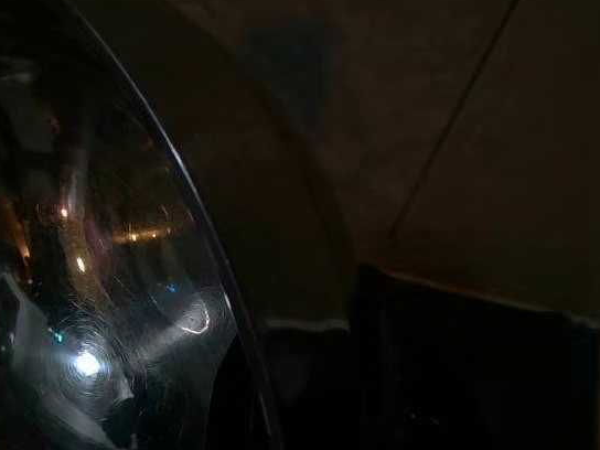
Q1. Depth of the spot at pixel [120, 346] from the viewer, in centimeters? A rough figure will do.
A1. 16 cm

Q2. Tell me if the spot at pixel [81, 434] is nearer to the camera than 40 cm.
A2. Yes

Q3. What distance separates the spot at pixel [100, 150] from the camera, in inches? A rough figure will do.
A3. 5 in

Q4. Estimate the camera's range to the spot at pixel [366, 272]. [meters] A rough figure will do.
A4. 0.09 m

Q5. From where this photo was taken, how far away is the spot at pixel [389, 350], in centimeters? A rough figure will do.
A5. 7 cm

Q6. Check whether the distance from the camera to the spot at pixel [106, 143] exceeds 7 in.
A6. No

